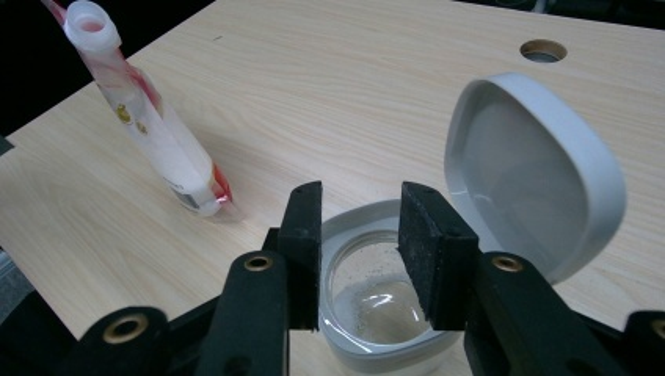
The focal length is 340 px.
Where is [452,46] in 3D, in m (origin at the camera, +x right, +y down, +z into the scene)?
(0.154, -0.181, 0.433)

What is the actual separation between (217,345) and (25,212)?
1.466 feet

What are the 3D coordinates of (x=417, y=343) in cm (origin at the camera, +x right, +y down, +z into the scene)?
(3.5, 6.4, 14.0)

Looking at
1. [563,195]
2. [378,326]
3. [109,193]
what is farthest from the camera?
[109,193]

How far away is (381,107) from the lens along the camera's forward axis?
0.383 meters

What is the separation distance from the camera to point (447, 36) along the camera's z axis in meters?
0.447

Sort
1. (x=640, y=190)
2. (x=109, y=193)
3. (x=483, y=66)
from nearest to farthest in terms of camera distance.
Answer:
(x=640, y=190) < (x=109, y=193) < (x=483, y=66)

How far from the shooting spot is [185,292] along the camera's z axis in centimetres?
28.2

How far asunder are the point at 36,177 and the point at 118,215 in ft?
0.481

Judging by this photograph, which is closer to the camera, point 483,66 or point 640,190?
point 640,190

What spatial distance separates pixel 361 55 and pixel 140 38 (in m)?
0.450

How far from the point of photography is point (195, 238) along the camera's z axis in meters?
0.313

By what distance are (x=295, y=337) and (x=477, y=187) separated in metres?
0.169

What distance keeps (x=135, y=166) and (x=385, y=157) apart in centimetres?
27.8

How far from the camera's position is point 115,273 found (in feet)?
0.993

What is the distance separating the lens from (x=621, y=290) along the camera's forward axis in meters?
0.234

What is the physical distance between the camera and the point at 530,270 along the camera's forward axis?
0.223 ft

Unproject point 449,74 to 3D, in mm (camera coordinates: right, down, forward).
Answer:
(138, -134, 400)

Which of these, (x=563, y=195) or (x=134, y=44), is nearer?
(x=563, y=195)

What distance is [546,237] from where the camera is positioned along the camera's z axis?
0.394 ft

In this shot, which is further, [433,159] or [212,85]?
[212,85]

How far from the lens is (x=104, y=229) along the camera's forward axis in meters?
0.335

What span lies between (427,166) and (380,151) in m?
0.049
